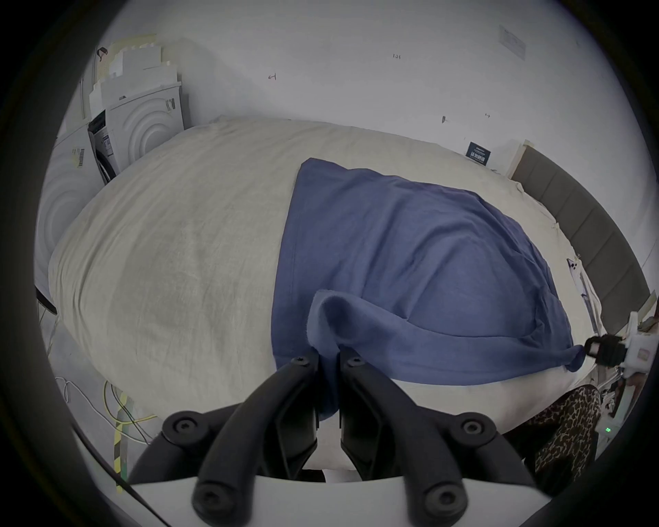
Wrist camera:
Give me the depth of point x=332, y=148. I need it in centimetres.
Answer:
It's roughly 49.9 centimetres from the lens.
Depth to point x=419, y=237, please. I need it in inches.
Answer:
10.9 inches or so.
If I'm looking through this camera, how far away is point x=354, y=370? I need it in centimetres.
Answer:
Looks like 8.0 centimetres.
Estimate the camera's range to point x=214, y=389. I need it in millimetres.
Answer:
Looks like 133 millimetres.
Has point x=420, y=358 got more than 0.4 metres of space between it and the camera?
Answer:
no
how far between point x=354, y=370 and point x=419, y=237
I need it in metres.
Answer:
0.249 metres
